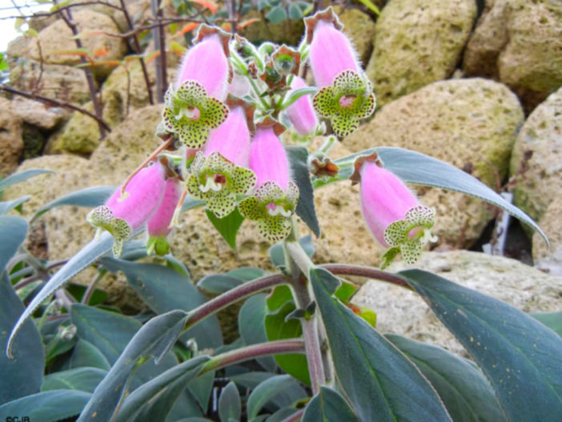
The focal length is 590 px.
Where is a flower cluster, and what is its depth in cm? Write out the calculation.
Location: (254, 139)
Opposite edges: (88, 216), (371, 113)
Size in the image = √((371 − 88)² + (216 − 113)²) = 301 px
Real size ≈ 9.5 cm
Depth = focal length × real size / size in the image = 590 × 9.5 / 301 = 18.6 cm
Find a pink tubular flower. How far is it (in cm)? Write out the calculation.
Location: (270, 186)
Opposite edges: (266, 126), (274, 241)
Size in the image = √((274 − 266)² + (241 − 126)²) = 115 px
Real size ≈ 3.4 cm
Depth = focal length × real size / size in the image = 590 × 3.4 / 115 = 17.4 cm
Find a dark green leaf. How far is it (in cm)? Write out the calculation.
Location: (431, 177)
Opposite edges: (336, 159), (547, 239)
Size in the image = √((547 − 336)² + (239 − 159)²) = 226 px
Real size ≈ 7.8 cm
Depth = focal length × real size / size in the image = 590 × 7.8 / 226 = 20.4 cm
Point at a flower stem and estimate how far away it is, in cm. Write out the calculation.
Location: (303, 303)
Opposite edges: (293, 218), (319, 391)
Size in the image = √((319 − 293)² + (391 − 218)²) = 175 px
Real size ≈ 6.0 cm
Depth = focal length × real size / size in the image = 590 × 6.0 / 175 = 20.2 cm
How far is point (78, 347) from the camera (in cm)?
26.1
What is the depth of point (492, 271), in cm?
30.7
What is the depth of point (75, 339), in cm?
26.8
